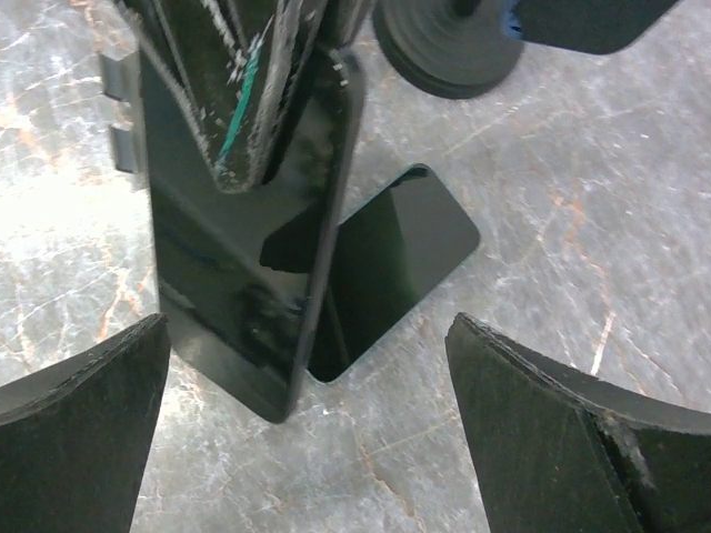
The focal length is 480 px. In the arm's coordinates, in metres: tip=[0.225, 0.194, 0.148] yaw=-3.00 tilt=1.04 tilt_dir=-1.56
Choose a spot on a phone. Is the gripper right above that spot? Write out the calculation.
Phone: at (238, 302)
Going straight down, the gripper lands at: (308, 322)
Offset right in the image ≈ -0.020 m
Offset up in the image ≈ 0.007 m
Image right, in the arm's axes = (cos(yaw), sin(yaw)) = (cos(-3.00), sin(-3.00)) = (-0.990, -0.141)
Image up, in the arm's axes = (-sin(yaw), cos(yaw)) = (0.141, -0.990)
Move = offset right * image right + offset up * image up = -0.020 * (-0.990, -0.141) + 0.007 * (0.141, -0.990) = (0.021, -0.004) m
New position = tip + move = (0.225, 0.194) + (0.021, -0.004) = (0.246, 0.190) m
Length of the move = sqrt(0.021^2 + (-0.004)^2) = 0.021 m
Lined up (within 0.02 m)? 0.021 >= 0.02, so no
